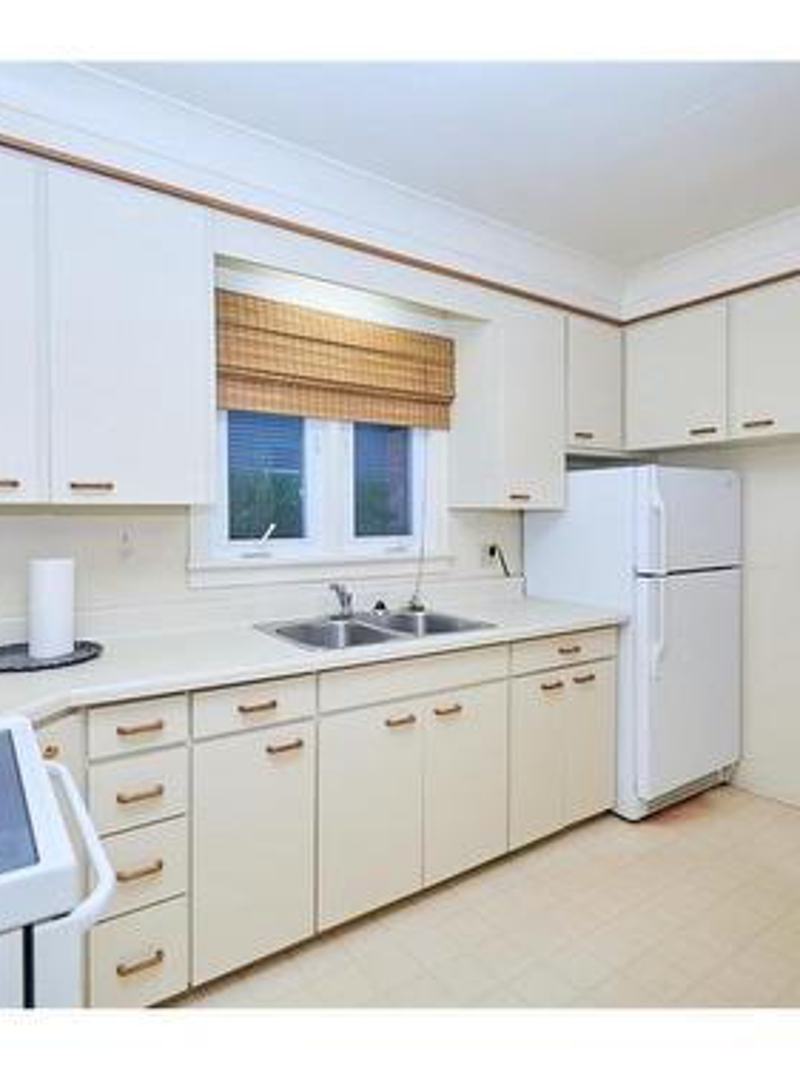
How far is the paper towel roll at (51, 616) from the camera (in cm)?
162.6
